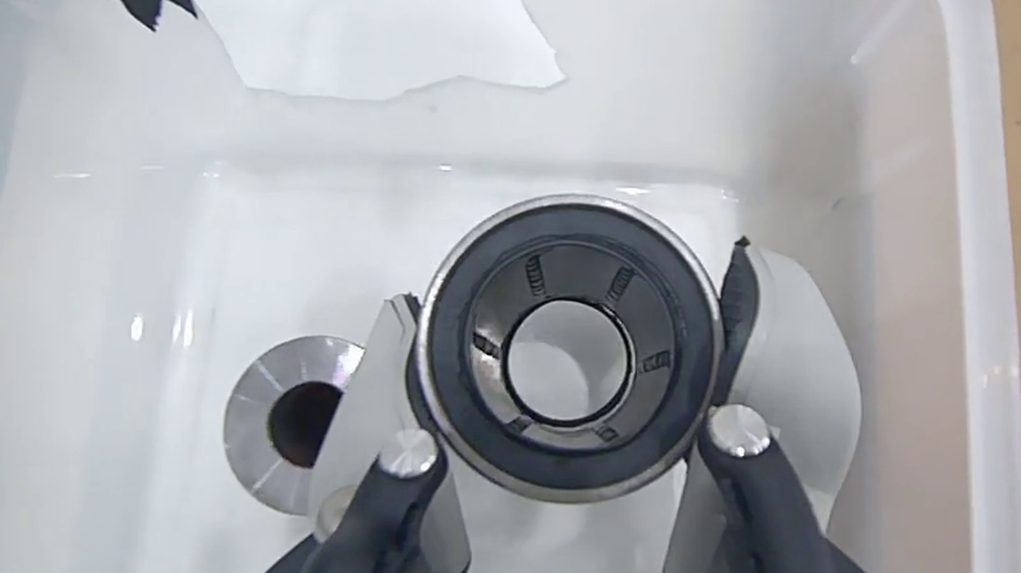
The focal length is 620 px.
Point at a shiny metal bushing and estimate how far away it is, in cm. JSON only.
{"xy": [285, 420], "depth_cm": 13.2}
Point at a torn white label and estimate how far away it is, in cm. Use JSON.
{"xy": [374, 26], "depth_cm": 13.1}
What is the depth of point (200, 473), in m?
0.17
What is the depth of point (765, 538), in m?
0.07
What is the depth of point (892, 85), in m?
0.12
